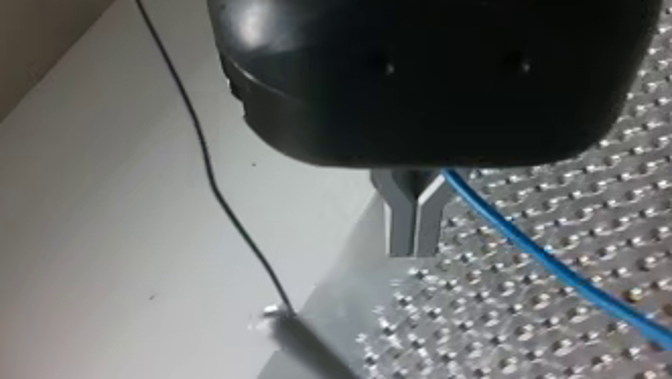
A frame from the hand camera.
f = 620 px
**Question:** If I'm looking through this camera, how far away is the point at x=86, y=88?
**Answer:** About 217 cm.

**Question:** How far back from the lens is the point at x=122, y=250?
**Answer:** About 160 cm.

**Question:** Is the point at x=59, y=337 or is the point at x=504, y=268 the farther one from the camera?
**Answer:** The point at x=59, y=337.

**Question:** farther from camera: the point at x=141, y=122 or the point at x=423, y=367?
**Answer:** The point at x=141, y=122.

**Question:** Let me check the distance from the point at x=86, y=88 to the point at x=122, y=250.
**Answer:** About 82 cm.

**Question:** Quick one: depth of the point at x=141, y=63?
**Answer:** About 212 cm.

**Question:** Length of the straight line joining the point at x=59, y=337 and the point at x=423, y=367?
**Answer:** About 139 cm.

